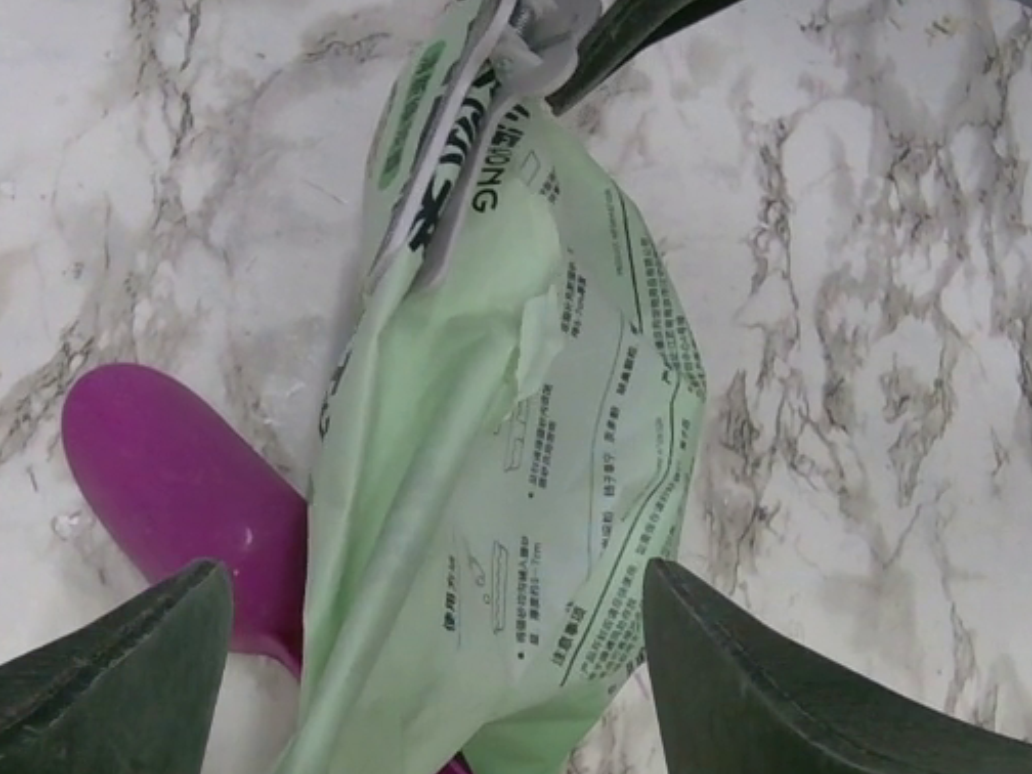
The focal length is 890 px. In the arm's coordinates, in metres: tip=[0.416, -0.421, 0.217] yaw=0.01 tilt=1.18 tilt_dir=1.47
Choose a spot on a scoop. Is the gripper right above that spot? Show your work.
Scoop: at (189, 498)
Spot straight below the gripper: (389, 614)
Error right in the image ≈ -0.049 m
Error up in the image ≈ 0.051 m
Image right, in the arm's axes = (cos(yaw), sin(yaw)) = (cos(0.01), sin(0.01)) = (1.000, 0.010)
Image up, in the arm's axes = (-sin(yaw), cos(yaw)) = (-0.010, 1.000)
Move = error right * image right + error up * image up = -0.049 * (1.000, 0.010) + 0.051 * (-0.010, 1.000) = (-0.050, 0.051) m
Target = tip + move = (0.416, -0.421) + (-0.050, 0.051) = (0.366, -0.370) m
Distance to move = sqrt((-0.050)^2 + 0.051^2) = 0.071 m
Lined up (within 0.02 m)? 0.071 >= 0.02, so no
